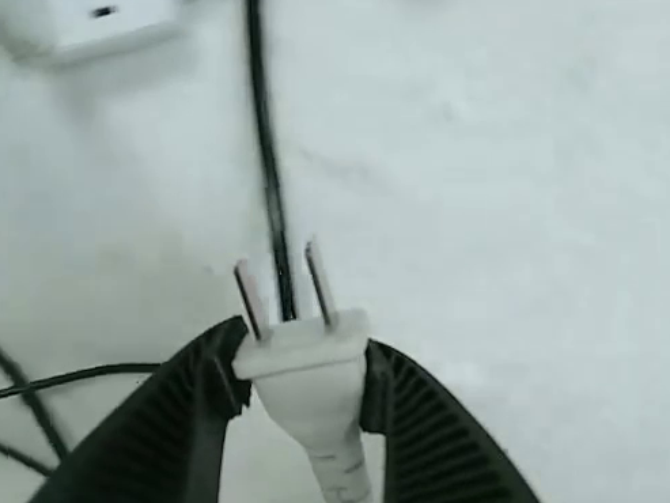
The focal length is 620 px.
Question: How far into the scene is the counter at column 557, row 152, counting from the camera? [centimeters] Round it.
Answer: I'd say 18cm.

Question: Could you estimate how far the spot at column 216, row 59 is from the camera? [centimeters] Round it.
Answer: Somewhere near 18cm.

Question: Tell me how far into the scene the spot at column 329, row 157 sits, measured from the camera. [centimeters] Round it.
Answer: That's 19cm.

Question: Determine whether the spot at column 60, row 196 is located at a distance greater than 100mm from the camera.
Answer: yes

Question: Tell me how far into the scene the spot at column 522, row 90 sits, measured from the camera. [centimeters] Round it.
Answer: I'd estimate 18cm.

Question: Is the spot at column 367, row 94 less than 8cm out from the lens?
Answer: no

